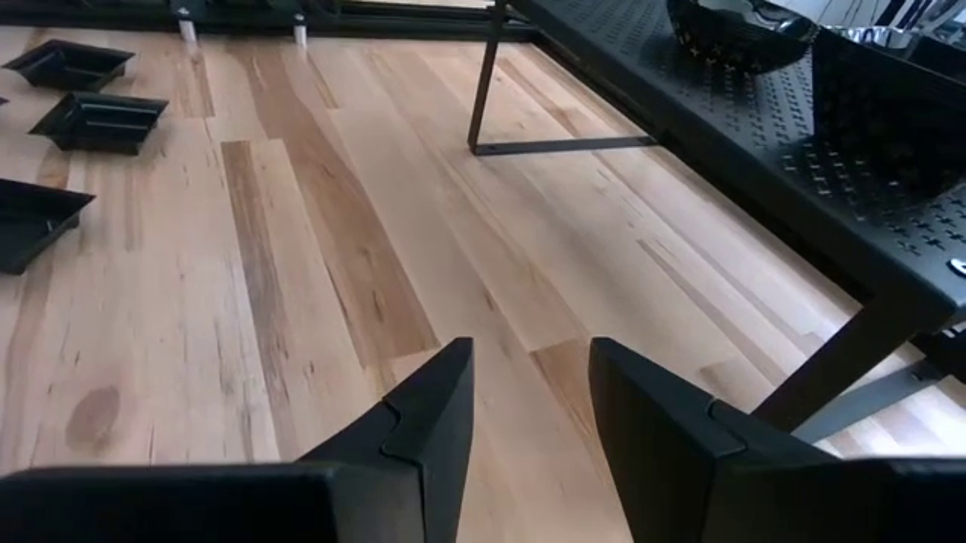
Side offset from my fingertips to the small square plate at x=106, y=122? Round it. About 29 cm left, I think.
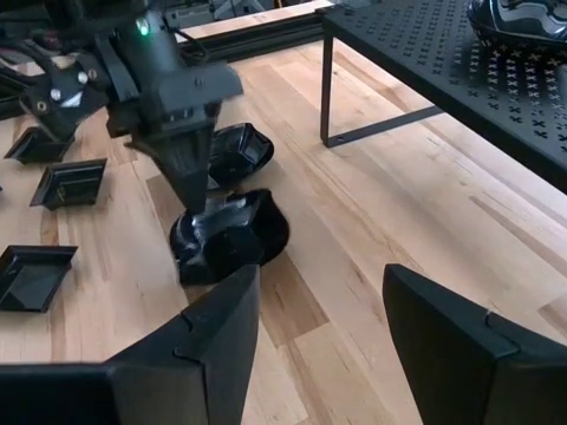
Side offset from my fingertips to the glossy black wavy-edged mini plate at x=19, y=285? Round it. About 22 cm left, I think.
